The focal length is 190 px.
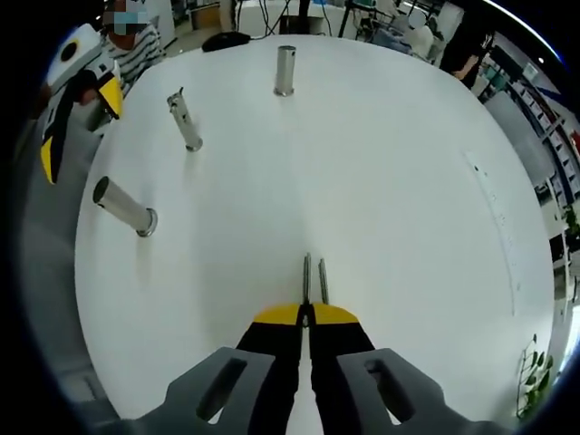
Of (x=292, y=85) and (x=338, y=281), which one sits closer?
(x=338, y=281)

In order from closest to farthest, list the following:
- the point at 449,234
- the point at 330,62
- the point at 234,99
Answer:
the point at 449,234 < the point at 234,99 < the point at 330,62

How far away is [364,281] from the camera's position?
0.13m

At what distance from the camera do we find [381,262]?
13.9 centimetres

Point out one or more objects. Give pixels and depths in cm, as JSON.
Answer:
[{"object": "thin two-legged steel cotter pin", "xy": [307, 280], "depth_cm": 12.9}]

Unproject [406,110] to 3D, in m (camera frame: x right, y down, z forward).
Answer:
(0.162, -0.169, 0.225)

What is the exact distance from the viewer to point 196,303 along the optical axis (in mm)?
115

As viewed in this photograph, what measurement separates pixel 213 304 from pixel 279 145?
0.478ft

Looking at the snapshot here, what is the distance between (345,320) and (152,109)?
0.33 meters

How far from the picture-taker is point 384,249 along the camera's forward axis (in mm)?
143

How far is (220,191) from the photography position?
14.7cm

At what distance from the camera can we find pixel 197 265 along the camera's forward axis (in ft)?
0.41

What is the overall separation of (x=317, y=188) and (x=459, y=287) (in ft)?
0.58

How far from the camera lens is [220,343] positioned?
10.7 cm

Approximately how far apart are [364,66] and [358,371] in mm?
428

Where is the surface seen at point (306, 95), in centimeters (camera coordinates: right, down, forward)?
(0.8, -15.6, 20.4)

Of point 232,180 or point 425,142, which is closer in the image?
point 232,180

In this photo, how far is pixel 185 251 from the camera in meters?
0.13
